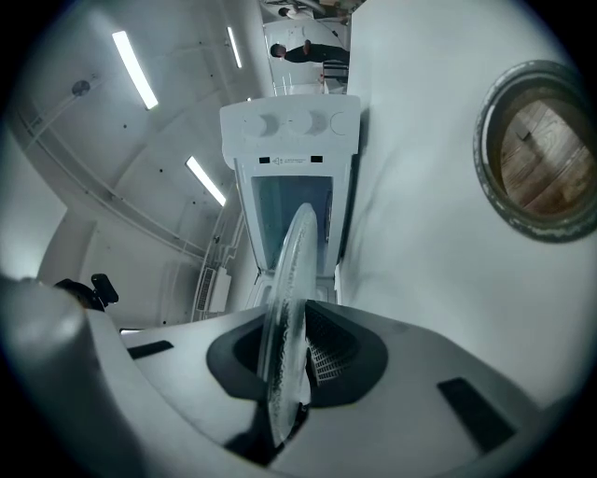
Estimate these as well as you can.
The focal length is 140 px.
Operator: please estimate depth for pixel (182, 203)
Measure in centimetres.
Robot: 255.0
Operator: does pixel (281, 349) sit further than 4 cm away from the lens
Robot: yep
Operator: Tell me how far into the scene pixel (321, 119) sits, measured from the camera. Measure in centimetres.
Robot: 18.3
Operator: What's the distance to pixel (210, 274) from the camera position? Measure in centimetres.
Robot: 287.9
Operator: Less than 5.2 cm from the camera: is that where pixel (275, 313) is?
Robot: nope
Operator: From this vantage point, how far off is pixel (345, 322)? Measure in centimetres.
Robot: 7.3
